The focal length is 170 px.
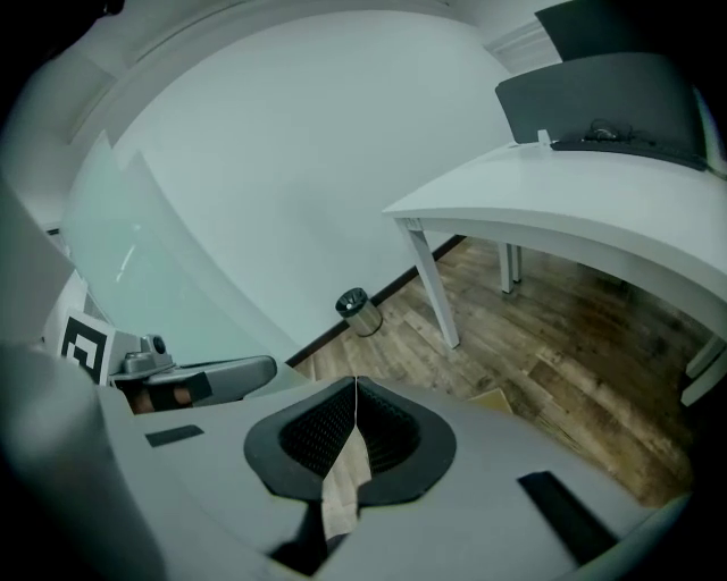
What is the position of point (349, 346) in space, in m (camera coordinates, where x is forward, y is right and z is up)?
(1.253, -0.092, -0.423)

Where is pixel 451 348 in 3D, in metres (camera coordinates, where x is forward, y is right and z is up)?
(0.823, 0.476, -0.310)

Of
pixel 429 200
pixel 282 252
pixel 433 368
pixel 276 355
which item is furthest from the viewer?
pixel 276 355

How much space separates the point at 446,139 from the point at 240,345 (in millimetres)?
2169

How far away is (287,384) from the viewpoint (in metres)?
1.093

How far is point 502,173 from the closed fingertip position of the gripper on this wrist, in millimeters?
485

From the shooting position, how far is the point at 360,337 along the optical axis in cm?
126.7

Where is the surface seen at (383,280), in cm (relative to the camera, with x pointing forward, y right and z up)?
(138.5, 17.7, 7.9)

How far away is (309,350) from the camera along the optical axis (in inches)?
54.56

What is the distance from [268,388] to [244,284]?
2.509 ft

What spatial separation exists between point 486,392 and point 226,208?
1.683 m

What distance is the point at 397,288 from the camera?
1.440m

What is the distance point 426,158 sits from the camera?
1099mm

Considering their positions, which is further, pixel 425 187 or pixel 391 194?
pixel 391 194

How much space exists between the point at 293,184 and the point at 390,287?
103.9 cm

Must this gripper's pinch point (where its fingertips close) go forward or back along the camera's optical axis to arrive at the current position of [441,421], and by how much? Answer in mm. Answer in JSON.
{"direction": "back", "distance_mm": 52}

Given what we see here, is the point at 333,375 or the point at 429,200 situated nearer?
the point at 429,200

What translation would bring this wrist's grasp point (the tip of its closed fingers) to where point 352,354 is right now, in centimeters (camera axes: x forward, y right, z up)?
(106.6, -5.6, -40.2)

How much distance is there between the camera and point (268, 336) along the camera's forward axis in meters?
1.231

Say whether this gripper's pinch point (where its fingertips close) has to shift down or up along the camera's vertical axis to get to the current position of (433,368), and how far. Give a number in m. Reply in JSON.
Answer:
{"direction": "down", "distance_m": 0.347}

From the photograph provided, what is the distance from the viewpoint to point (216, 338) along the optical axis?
81.8 centimetres

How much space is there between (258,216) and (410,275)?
1.221 metres

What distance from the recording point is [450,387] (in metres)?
0.682

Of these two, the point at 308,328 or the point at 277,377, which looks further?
the point at 308,328

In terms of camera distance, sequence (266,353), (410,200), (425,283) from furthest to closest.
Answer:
1. (266,353)
2. (425,283)
3. (410,200)

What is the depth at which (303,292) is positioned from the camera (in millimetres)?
1201

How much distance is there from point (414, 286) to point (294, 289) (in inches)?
36.52
